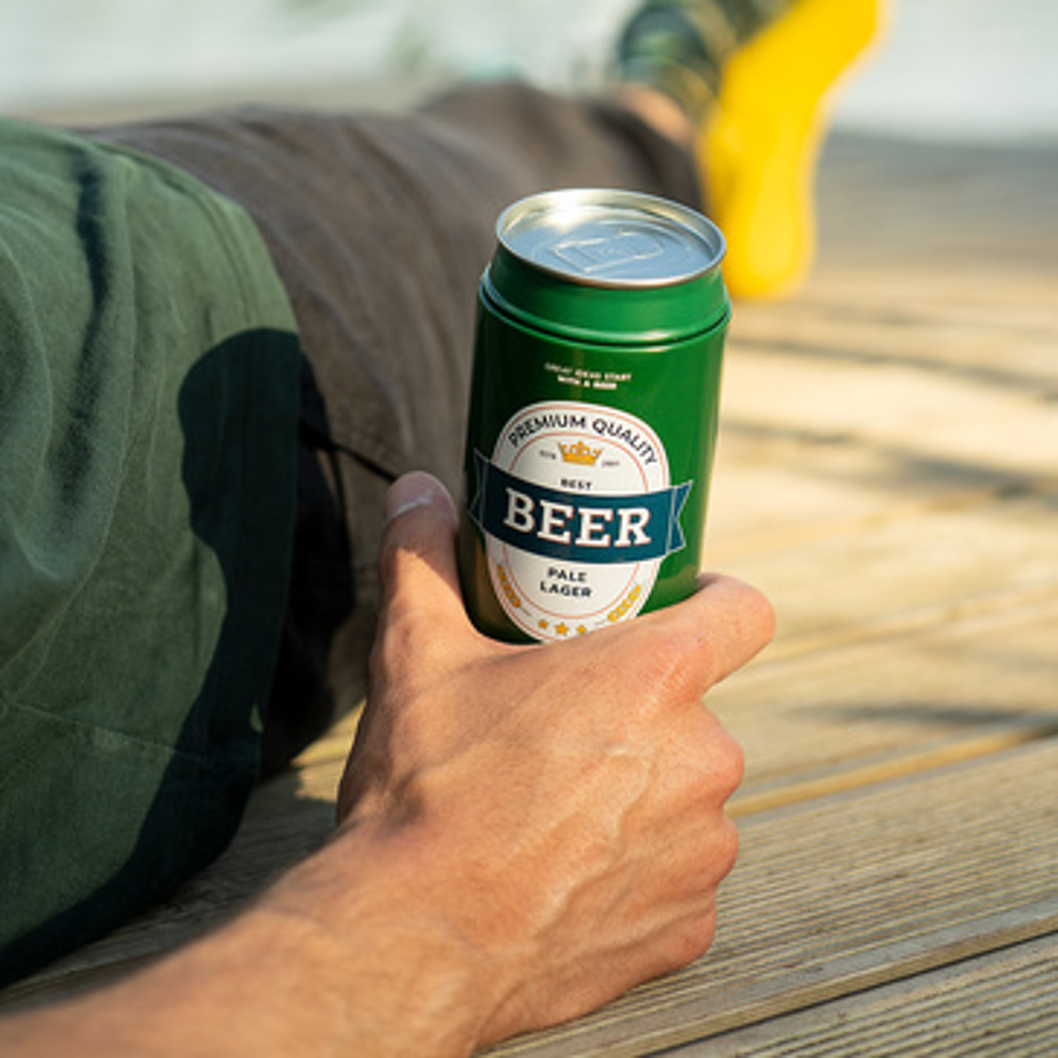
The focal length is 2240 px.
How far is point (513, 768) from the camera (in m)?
0.549
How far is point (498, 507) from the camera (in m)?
0.566
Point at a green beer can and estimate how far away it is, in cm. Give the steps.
Pixel: (588, 411)
Opposite edges: (559, 637), (623, 196)
Size in the image = sqrt((623 - 559)**2 + (637 - 196)**2) = 446 px
Actual size ~ 11.1 cm
Depth = focal length * actual size / size in the image = 2240 * 11.1 / 446 = 55.7 cm
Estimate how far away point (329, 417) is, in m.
0.699
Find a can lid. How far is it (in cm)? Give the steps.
Pixel: (608, 265)
Opposite edges: (495, 254), (722, 283)
Size in the image = sqrt((722 - 495)**2 + (283 - 254)**2) = 229 px
Actual size ~ 5.8 cm
Depth = focal length * actual size / size in the image = 2240 * 5.8 / 229 = 56.7 cm
